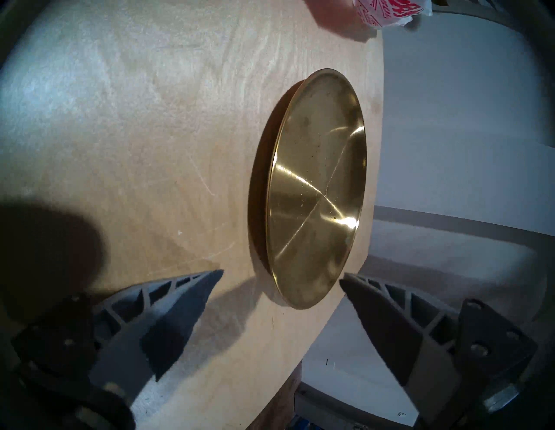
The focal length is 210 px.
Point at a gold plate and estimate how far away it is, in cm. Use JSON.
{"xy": [317, 181], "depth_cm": 19.7}
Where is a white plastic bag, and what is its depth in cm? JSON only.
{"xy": [374, 14], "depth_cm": 19.8}
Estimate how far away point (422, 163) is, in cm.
114.0
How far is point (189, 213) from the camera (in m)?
0.096
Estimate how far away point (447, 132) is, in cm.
101.7
